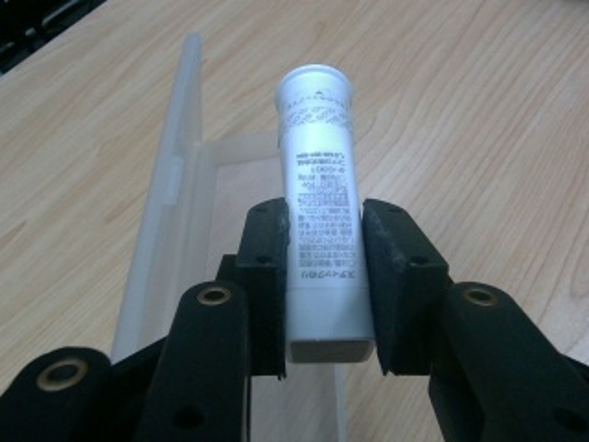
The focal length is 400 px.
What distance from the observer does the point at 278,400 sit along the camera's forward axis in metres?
0.169

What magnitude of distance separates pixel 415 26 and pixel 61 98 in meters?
0.286

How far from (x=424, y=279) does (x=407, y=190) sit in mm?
143

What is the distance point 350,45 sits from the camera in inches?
11.15

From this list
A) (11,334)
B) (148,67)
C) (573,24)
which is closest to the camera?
(11,334)

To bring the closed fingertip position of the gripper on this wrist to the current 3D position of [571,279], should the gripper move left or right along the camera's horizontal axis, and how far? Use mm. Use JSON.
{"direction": "right", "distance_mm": 110}

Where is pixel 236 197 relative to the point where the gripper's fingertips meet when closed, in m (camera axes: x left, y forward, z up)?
(0.041, 0.118, 0.021)

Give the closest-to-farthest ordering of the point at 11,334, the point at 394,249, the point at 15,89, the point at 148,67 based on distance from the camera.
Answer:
the point at 394,249, the point at 11,334, the point at 148,67, the point at 15,89

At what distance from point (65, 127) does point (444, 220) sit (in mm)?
284

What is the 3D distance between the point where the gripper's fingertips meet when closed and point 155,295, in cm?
5.5

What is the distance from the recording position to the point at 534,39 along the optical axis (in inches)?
9.81

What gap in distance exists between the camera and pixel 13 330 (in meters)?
0.216

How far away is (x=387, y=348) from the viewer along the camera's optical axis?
82mm

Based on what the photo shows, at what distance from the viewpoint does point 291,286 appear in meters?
0.091

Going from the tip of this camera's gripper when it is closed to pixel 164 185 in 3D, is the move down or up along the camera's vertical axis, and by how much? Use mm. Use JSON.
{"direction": "up", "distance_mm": 19}

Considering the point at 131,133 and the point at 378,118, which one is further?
the point at 131,133

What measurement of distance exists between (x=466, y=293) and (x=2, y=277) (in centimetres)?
26.6

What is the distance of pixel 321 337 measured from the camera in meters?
0.087

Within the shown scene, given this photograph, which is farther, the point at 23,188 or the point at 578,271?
the point at 23,188

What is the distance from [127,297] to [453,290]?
0.273 feet

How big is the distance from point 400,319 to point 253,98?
0.750 feet

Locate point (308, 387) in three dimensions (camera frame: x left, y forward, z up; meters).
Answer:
(-0.006, 0.170, -0.071)

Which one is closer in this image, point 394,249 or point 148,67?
point 394,249

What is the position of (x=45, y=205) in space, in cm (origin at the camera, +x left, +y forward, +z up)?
(16.8, 26.4, 1.1)

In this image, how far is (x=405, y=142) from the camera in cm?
22.7

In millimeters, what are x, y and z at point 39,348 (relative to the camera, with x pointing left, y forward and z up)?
(134, 206, -67)

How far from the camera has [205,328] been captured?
0.065m
